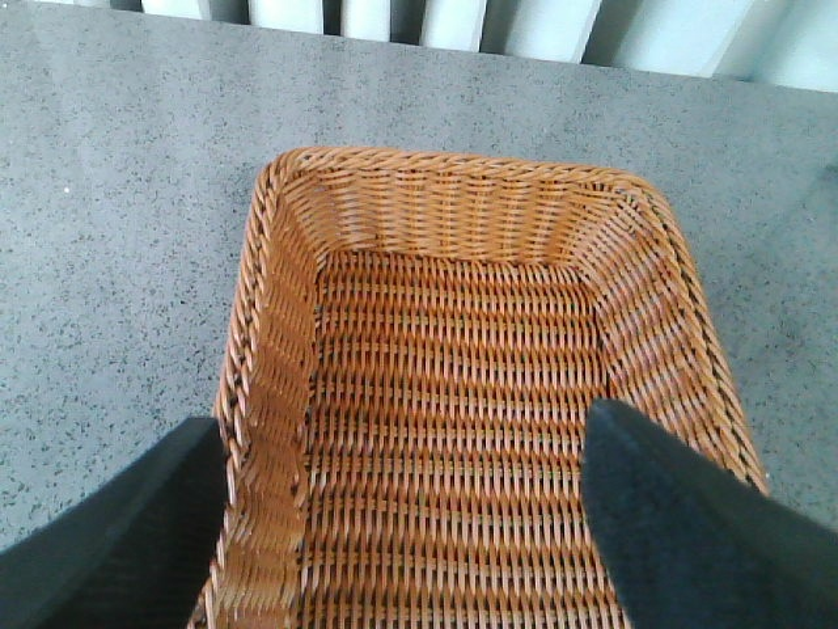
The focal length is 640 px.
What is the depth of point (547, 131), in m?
0.522
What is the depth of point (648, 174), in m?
0.507
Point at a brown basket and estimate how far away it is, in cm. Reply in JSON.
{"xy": [437, 308], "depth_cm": 39.0}
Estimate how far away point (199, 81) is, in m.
0.503
